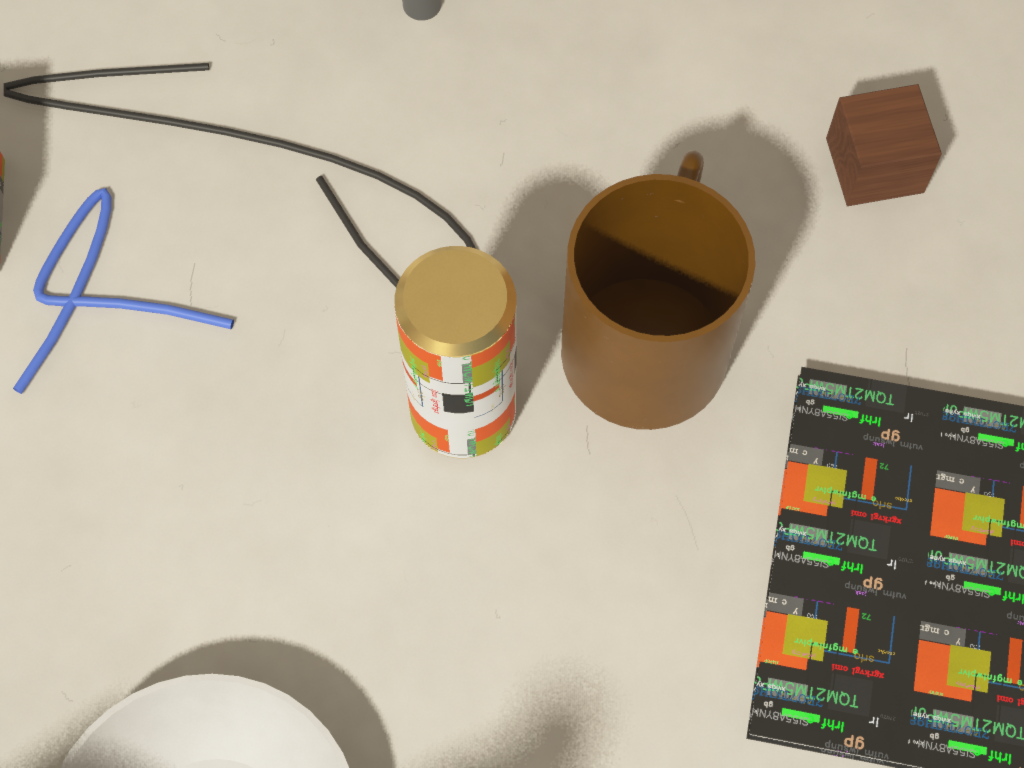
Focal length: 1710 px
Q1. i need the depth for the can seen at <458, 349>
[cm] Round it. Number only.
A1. 73

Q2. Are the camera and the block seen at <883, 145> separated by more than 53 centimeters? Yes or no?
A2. Yes.

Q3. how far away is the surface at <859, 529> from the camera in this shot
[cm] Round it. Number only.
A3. 82

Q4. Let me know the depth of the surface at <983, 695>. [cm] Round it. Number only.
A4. 79

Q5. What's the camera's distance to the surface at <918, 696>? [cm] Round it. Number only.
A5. 79

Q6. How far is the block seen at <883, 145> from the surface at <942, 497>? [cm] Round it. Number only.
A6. 18

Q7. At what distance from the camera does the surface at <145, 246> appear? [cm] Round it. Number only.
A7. 90

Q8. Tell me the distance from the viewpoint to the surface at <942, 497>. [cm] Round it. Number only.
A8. 83

